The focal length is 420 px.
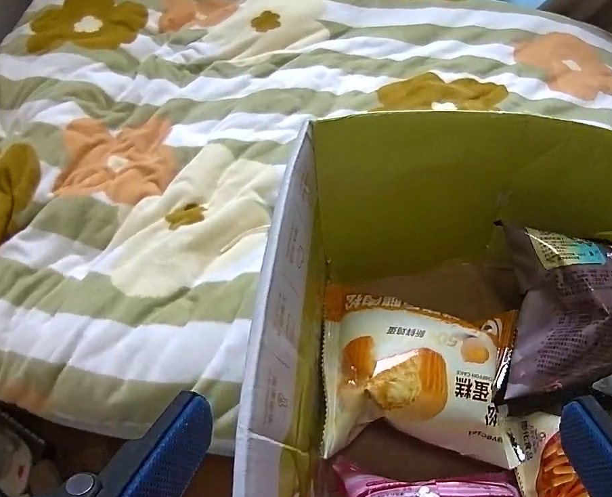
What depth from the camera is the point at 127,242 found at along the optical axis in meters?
0.548

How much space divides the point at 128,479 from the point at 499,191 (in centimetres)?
23.8

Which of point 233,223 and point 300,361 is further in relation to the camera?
point 233,223

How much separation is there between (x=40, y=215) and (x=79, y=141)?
150 millimetres

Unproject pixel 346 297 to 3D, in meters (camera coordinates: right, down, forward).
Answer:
(0.024, 0.029, 0.242)

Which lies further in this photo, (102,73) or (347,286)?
(102,73)

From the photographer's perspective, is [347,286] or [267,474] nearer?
[267,474]

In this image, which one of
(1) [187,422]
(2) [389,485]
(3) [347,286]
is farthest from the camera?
(3) [347,286]

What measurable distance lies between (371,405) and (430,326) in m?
0.052

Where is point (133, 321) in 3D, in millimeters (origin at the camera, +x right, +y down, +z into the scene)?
(-210, 82, 466)

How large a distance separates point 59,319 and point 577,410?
556mm

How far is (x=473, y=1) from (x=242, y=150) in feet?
2.340

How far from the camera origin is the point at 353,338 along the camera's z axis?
214 mm

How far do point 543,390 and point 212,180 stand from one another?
1.712 ft

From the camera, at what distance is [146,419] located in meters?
0.432

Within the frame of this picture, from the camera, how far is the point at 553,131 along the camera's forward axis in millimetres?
201

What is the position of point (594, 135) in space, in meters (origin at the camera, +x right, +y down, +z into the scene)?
(0.164, -0.071, 0.195)

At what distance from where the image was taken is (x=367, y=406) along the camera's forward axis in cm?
19.1

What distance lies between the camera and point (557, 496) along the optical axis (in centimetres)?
15.4

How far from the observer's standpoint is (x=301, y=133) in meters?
0.199

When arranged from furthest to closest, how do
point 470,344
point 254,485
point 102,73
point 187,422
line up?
1. point 102,73
2. point 470,344
3. point 254,485
4. point 187,422

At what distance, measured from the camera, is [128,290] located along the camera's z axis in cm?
49.4

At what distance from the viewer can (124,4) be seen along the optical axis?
0.824 meters
